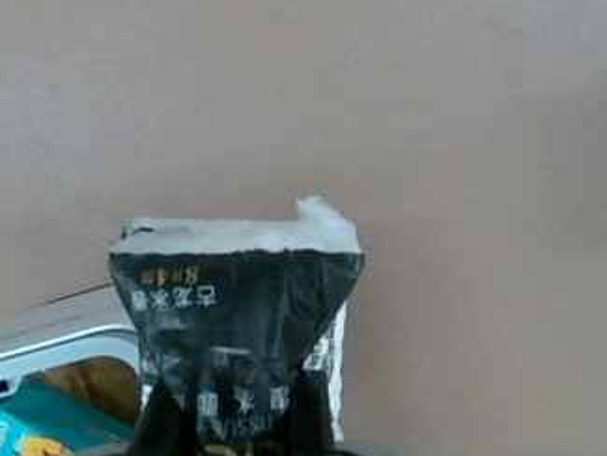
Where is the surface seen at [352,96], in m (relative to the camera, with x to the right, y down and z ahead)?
(0.025, -0.067, 0.363)

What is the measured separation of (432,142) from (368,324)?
0.102m

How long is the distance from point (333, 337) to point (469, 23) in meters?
0.235

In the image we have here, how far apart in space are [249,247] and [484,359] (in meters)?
0.276

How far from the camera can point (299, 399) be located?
0.146m

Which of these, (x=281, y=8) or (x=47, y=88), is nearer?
(x=281, y=8)

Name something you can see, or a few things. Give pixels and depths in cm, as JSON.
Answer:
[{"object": "packet", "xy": [232, 322], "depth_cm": 13.8}]

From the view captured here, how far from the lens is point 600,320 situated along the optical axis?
37.2 centimetres

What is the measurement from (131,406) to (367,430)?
0.130m

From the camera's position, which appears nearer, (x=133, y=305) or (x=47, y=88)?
(x=133, y=305)

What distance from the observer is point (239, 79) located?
0.370 m

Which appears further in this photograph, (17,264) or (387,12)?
(17,264)

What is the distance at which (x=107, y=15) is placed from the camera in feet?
1.221

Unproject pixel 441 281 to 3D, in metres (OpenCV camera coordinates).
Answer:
(0.071, 0.026, 0.379)

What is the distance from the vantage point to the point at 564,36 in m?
0.342

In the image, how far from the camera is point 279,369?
0.461 feet

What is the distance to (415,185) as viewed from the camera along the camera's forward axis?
1.212ft

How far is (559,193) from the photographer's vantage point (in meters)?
0.360
